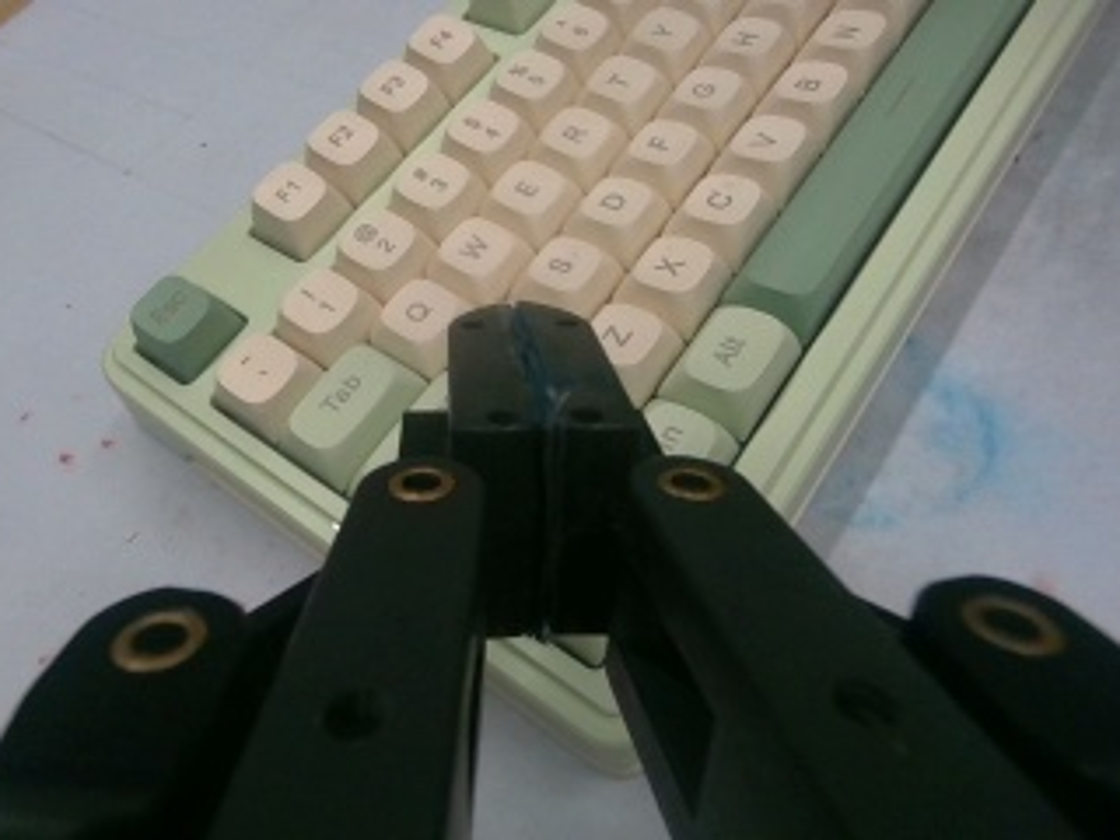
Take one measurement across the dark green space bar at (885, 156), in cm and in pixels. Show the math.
Actual span ≈ 1.7 cm
Edges: (843, 128), (916, 177)
Span in the image = √((916 − 843)² + (177 − 128)²) = 88 px
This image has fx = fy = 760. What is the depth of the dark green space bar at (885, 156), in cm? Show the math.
Distance = focal length × actual span ÷ span in the image = 760 × 1.7 ÷ 88 = 14.7 cm
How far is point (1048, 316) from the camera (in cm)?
15.4
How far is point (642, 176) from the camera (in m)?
0.161
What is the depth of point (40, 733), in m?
0.052
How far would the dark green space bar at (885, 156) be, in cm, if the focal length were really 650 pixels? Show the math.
Distance = focal length × actual span ÷ span in the image = 650 × 1.7 ÷ 88 = 12.6 cm
